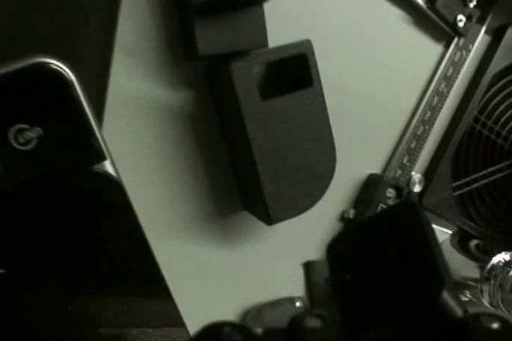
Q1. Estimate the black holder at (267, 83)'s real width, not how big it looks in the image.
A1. 2.1 inches

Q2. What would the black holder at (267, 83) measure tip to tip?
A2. 3.2 inches

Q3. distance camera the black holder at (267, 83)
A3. 10.2 inches

